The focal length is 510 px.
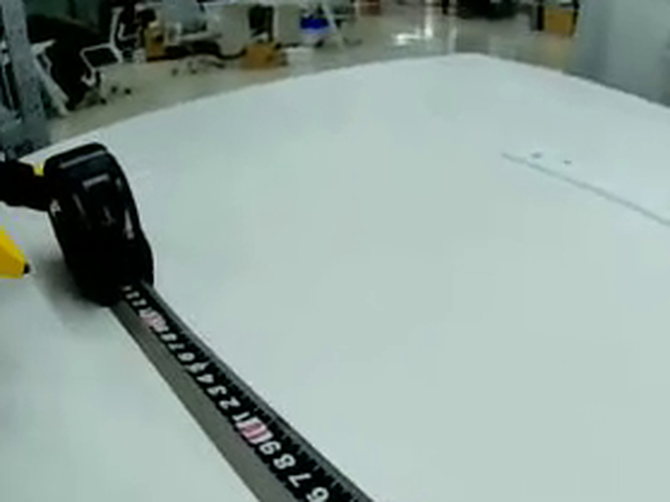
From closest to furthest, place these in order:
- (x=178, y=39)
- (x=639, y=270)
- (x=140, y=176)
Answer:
(x=639, y=270) < (x=140, y=176) < (x=178, y=39)

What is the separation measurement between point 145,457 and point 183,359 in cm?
5.3

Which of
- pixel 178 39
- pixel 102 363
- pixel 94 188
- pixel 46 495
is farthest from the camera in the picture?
pixel 178 39

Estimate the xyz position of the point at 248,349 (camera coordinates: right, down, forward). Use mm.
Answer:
(-42, 48, 243)

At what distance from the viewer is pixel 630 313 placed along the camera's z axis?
0.261 meters

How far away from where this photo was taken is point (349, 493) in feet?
0.535

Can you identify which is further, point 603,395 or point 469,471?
point 603,395

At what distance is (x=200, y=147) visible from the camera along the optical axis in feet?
1.612

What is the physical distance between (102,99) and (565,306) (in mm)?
4319

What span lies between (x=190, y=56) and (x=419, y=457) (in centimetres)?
522.2

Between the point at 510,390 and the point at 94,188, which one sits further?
the point at 94,188

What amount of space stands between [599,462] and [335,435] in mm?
114

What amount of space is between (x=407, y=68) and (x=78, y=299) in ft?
2.184

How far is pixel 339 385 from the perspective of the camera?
0.728 ft

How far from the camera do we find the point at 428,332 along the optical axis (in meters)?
0.251

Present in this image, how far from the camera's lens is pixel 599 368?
22.6 cm

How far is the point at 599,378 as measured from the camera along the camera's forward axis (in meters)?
0.220

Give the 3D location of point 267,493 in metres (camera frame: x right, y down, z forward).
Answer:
(-0.024, 0.088, 0.168)

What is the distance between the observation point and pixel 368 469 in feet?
0.600

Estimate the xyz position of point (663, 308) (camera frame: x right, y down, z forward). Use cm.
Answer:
(20.3, 2.9, 26.5)

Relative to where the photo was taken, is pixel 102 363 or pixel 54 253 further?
pixel 54 253

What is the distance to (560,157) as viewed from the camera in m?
0.461

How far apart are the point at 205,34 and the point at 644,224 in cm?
509.8
